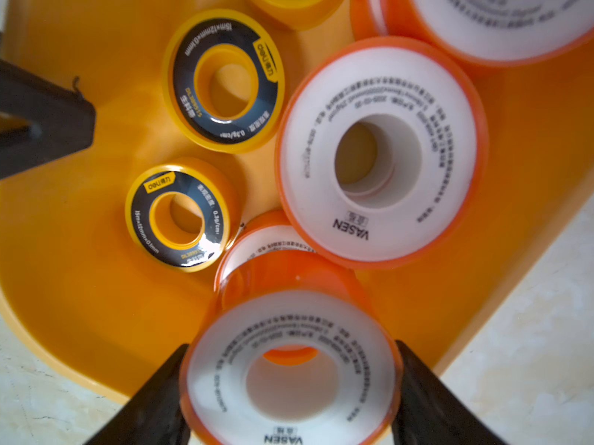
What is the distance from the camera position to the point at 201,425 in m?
0.075

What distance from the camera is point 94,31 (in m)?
0.088

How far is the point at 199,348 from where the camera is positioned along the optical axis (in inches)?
2.85

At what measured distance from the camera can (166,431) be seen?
7.6 cm

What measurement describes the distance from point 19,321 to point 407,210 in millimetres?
149

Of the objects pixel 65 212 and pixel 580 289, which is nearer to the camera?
pixel 65 212

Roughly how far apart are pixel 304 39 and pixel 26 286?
0.507 ft

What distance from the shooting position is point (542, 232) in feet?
0.273

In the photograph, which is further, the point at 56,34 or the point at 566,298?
the point at 566,298

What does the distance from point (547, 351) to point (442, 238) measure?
0.153m

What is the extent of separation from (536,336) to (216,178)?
22.1 centimetres

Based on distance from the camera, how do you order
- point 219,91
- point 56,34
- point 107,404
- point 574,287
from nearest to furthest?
1. point 56,34
2. point 219,91
3. point 574,287
4. point 107,404

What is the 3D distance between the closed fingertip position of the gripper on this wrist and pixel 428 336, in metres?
0.056

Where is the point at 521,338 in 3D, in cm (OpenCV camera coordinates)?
(14.6, 7.0, 16.9)

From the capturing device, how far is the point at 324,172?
0.296 feet

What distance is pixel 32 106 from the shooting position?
6.9cm

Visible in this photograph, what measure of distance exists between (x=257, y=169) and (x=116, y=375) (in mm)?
109

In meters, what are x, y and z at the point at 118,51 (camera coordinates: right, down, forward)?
(-0.073, -0.065, 0.099)

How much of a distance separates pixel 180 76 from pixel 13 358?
0.228 meters

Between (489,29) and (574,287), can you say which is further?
(574,287)

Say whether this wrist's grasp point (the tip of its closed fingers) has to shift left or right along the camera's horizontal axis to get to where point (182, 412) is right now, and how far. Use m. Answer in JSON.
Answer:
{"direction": "left", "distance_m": 0.035}

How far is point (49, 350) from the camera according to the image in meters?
0.096

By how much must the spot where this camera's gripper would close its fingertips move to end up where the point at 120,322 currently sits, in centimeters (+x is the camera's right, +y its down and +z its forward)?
(-8.1, -0.5, 2.0)

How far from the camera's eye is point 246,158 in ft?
0.451

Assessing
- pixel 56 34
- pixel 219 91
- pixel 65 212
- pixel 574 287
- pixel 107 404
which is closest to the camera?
pixel 56 34

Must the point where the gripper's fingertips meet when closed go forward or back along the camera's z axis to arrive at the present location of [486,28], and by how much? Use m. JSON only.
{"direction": "back", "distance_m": 0.018}

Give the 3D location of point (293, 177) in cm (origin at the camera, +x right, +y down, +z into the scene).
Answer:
(-0.1, -1.5, 9.0)
